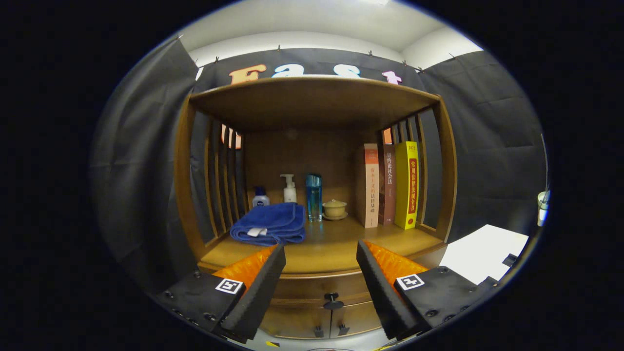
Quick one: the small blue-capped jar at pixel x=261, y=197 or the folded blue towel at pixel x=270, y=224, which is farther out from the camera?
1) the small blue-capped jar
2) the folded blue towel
1
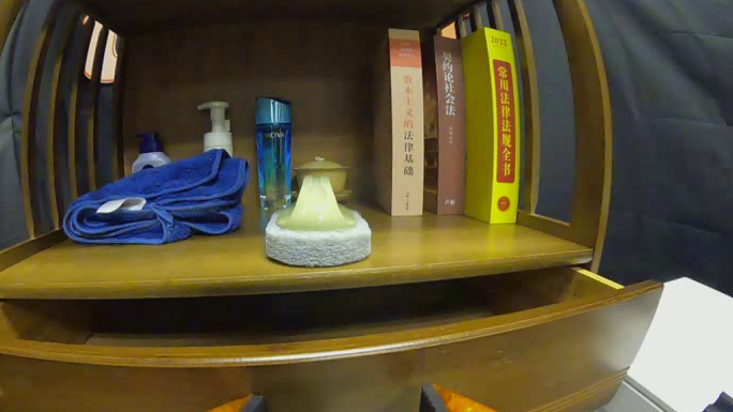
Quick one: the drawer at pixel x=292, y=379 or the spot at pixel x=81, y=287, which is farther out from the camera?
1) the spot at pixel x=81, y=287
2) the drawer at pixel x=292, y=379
1
